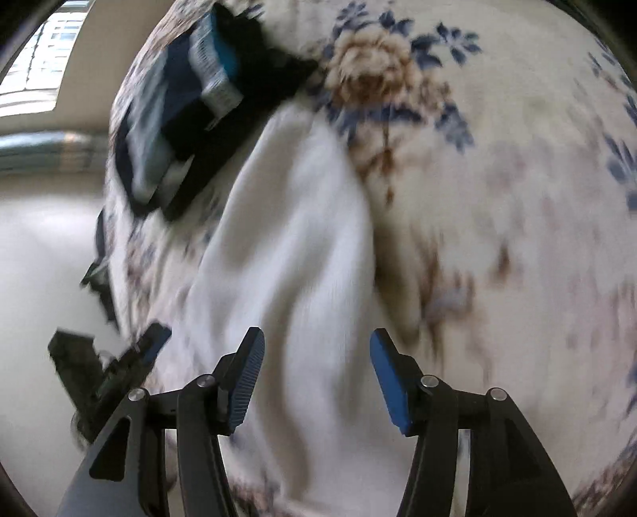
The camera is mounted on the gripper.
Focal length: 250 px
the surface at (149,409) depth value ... 6 centimetres
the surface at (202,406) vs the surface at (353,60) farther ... the surface at (353,60)
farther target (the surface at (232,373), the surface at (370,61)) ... the surface at (370,61)
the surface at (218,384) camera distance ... 7 centimetres
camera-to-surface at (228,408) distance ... 7 centimetres
